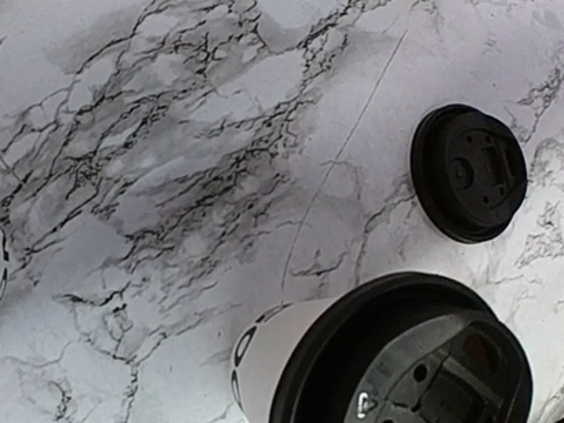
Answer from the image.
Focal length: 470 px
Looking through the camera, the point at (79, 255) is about 20 cm away.
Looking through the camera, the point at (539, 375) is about 29 cm away.
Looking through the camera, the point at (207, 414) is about 21 cm away.
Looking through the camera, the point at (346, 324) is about 12 cm away.
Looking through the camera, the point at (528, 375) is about 12 cm away.
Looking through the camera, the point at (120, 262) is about 20 cm away.
